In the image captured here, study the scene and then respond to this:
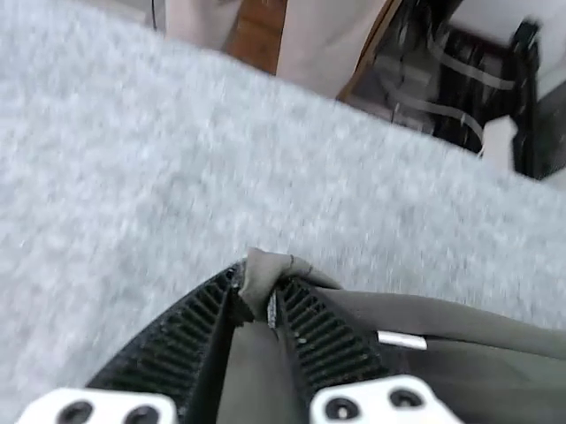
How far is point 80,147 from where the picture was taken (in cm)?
23.6

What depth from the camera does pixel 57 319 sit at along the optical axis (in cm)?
20.0

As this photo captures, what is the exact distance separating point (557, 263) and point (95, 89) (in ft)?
1.017

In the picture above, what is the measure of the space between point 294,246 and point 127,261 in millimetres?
92

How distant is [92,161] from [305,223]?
0.129m

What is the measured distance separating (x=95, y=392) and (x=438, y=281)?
20.7 centimetres

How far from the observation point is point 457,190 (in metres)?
0.262

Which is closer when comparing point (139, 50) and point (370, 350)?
point (370, 350)

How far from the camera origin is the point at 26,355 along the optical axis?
0.192 metres

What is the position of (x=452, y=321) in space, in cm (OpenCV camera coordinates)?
(8.1, 5.2, 18.2)

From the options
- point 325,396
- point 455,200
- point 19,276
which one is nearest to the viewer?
point 325,396

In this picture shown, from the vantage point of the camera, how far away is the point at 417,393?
0.074 metres

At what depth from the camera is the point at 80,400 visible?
0.236ft

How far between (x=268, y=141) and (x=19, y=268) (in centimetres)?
15.4

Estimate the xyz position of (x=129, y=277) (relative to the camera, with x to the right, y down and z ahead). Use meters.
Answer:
(-0.075, 0.038, 0.212)

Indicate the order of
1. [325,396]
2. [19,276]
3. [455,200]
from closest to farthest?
[325,396], [19,276], [455,200]

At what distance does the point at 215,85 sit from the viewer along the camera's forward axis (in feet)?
0.876

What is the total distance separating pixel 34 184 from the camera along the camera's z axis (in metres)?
0.224

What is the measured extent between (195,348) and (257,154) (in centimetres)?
17.2

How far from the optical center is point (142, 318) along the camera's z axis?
205mm

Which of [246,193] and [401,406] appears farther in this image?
[246,193]

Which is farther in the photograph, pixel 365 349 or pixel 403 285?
pixel 403 285

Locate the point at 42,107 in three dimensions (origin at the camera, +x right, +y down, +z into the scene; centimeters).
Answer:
(-13.9, -5.9, 24.3)
